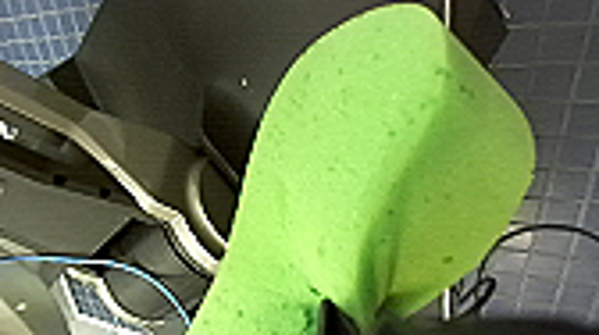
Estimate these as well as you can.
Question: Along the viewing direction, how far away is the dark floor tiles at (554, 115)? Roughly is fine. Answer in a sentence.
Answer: The distance from the camera to the dark floor tiles at (554, 115) is 45 cm.

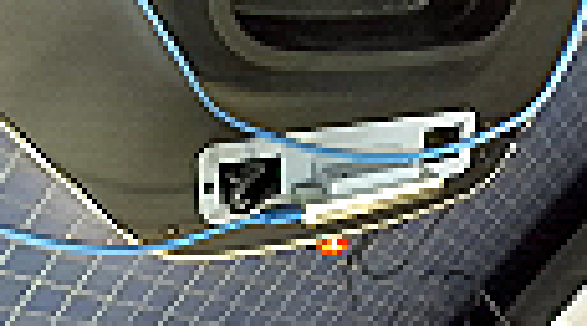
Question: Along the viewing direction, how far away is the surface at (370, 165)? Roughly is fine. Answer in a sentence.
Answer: The distance from the camera to the surface at (370, 165) is 31 cm.

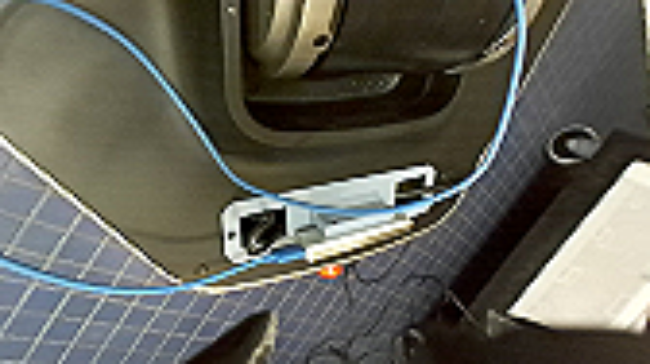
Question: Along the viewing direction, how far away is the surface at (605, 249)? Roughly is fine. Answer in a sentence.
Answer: The distance from the camera to the surface at (605, 249) is 88 cm.

